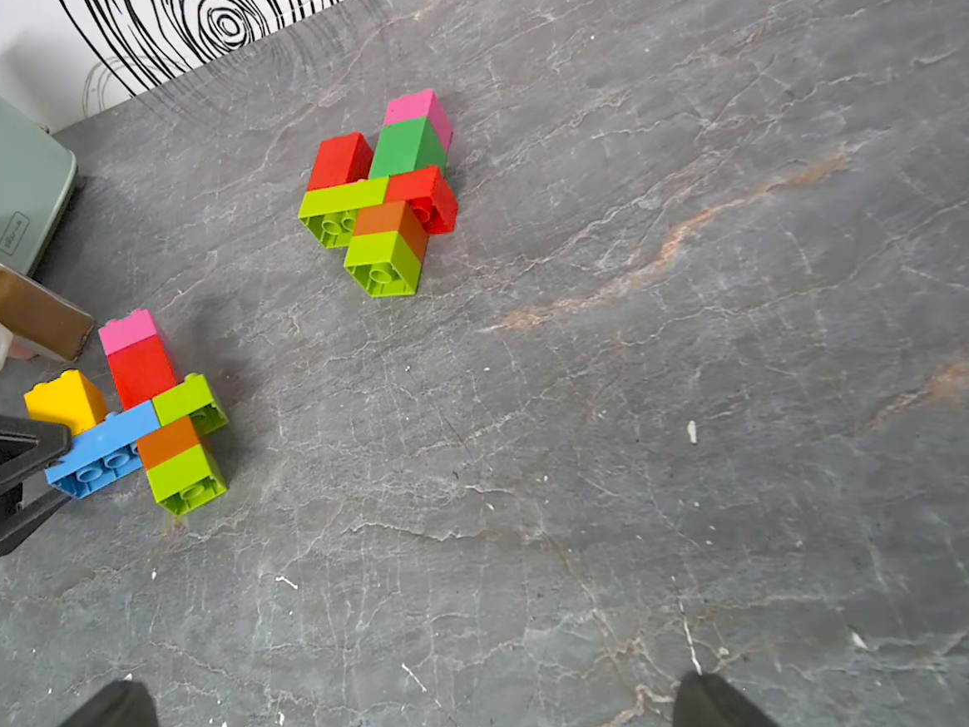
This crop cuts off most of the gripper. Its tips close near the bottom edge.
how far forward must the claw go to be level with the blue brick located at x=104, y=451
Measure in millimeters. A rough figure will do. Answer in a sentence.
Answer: The blue brick located at x=104, y=451 is 203 mm ahead.
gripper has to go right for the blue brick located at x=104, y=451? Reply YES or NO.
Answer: NO
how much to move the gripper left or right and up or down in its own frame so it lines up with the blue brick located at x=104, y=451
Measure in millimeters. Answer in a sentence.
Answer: Go 177 mm to the left and 84 mm down.
